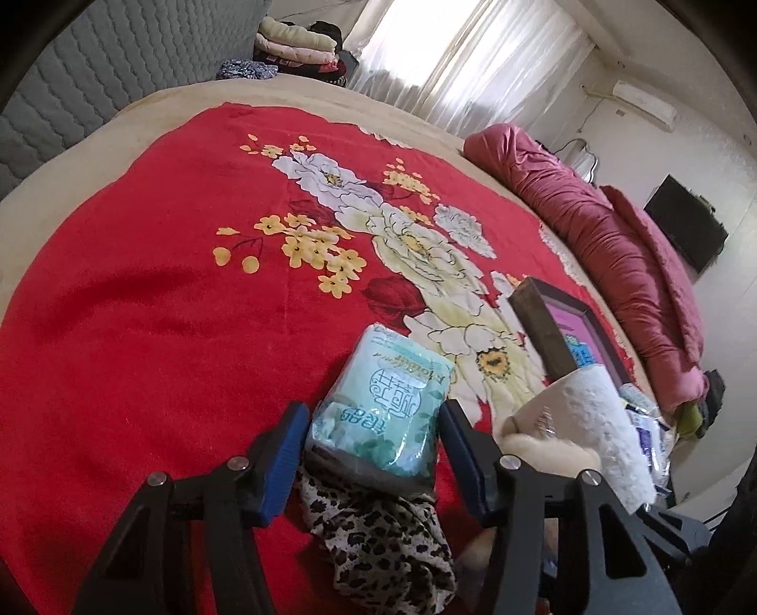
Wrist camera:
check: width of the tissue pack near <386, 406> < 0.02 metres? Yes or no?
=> no
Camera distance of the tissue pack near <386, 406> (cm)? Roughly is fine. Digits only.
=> 12
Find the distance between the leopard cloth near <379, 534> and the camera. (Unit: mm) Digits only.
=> 96
